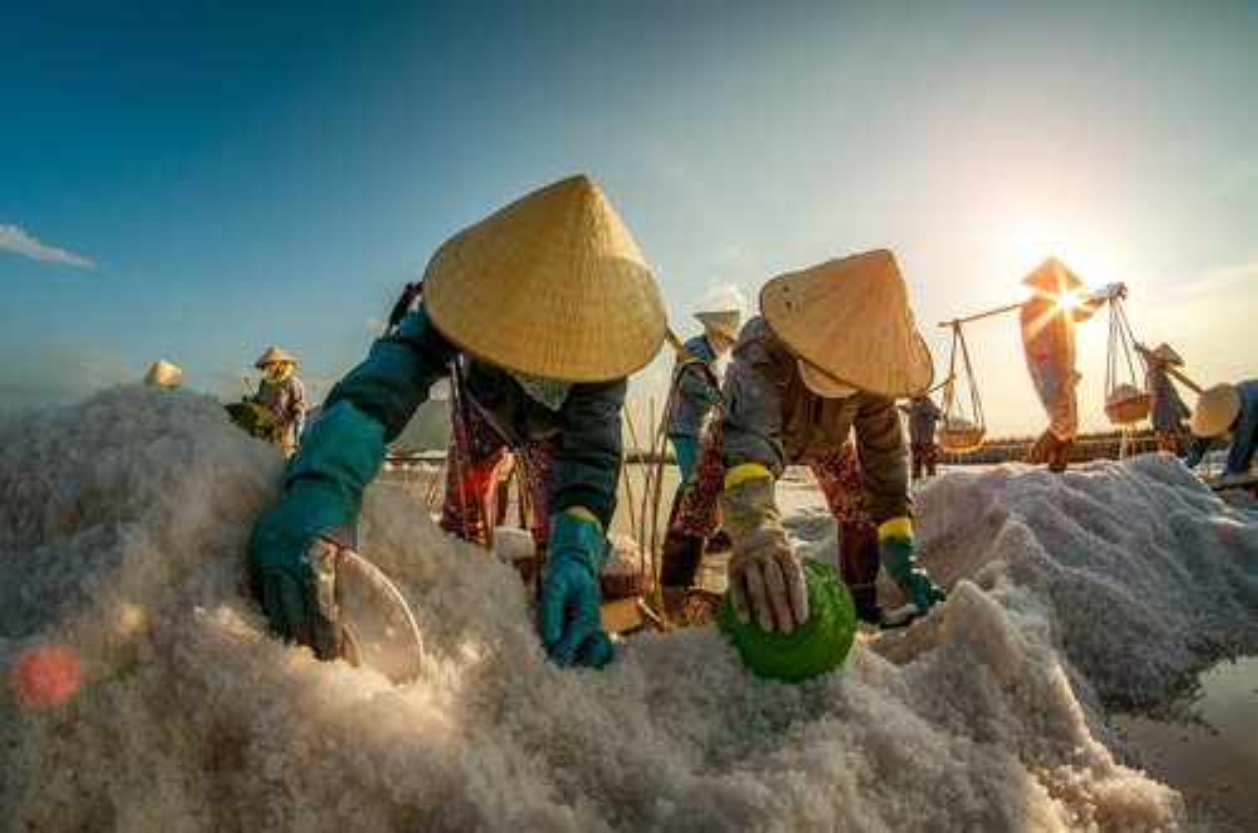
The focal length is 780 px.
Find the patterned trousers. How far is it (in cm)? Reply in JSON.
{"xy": [491, 479], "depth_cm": 209.4}
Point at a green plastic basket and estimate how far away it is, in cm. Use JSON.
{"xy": [806, 637], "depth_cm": 116.2}
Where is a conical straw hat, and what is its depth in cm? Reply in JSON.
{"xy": [549, 288], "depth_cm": 132.4}
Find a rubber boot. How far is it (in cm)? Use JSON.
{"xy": [861, 570], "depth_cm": 240.8}
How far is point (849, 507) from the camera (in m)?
2.401
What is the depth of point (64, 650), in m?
0.782
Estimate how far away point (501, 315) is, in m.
1.314
